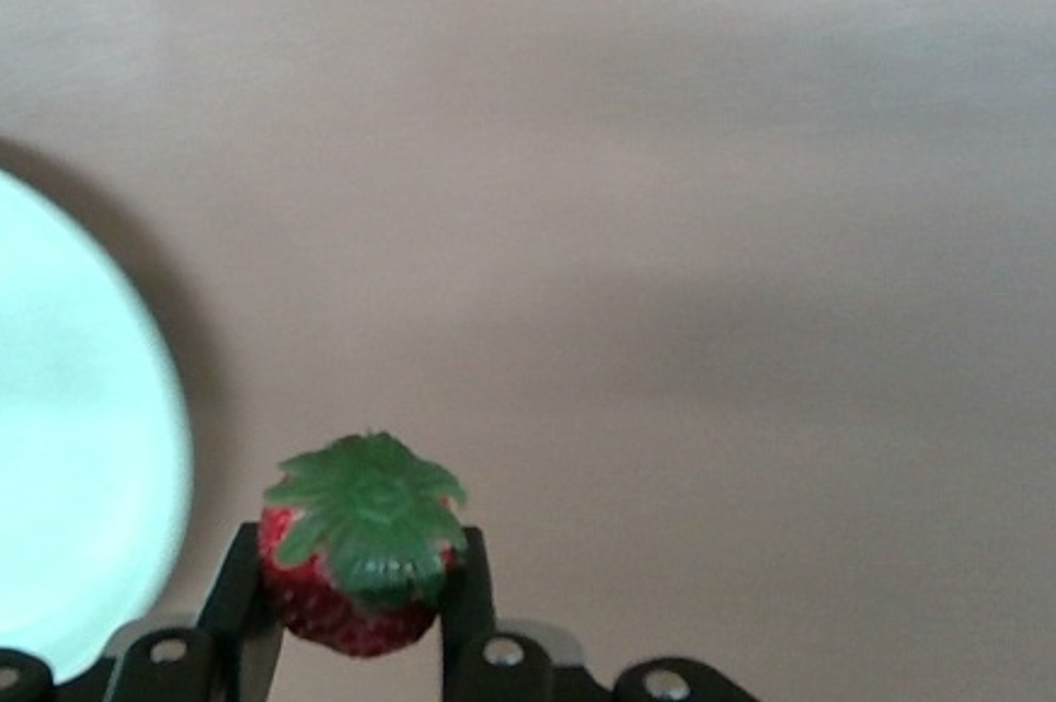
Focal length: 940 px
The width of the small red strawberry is 3 centimeters.
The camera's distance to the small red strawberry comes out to 13 centimeters.
